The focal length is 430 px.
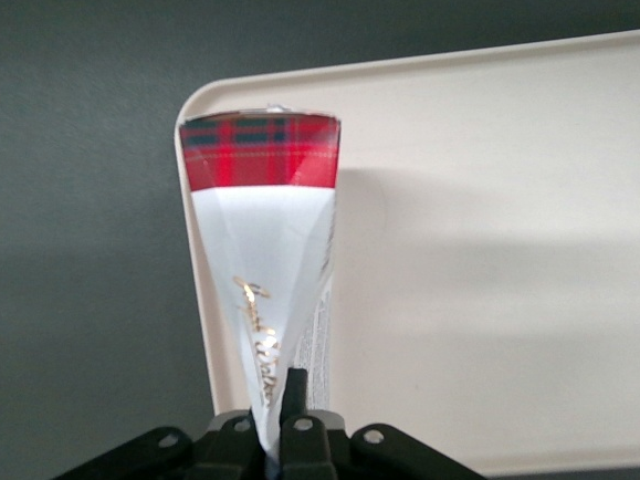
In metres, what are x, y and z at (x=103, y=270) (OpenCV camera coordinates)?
(-0.144, 0.020, 0.281)

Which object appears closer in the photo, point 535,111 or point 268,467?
point 268,467

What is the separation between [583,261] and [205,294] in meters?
0.24

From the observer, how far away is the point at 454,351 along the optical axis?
10.95 inches

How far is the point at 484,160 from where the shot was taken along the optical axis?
0.27 meters

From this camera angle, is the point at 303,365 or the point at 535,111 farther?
the point at 535,111

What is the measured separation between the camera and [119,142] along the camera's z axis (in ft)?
0.89

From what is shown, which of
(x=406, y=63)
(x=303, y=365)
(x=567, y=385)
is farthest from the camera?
(x=567, y=385)

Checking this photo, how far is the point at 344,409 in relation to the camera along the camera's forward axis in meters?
0.28

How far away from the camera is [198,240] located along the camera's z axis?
27.5cm

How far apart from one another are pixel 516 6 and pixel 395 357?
22.7cm

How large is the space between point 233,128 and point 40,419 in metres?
0.29

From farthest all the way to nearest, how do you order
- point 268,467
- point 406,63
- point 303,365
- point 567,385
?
point 567,385 > point 406,63 > point 303,365 > point 268,467

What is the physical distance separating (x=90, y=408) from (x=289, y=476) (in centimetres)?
26.7

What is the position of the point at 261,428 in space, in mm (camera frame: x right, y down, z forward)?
(-15, 50, 111)

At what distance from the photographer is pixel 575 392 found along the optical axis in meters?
0.28

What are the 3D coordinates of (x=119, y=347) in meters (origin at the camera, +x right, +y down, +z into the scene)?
(-0.137, 0.074, 0.287)

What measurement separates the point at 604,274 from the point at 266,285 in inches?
9.78

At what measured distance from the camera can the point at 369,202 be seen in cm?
26.9

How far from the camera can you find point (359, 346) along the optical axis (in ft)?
0.91

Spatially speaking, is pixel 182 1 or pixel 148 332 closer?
pixel 182 1

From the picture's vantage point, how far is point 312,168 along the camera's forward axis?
119 millimetres

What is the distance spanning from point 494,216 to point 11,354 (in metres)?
0.34
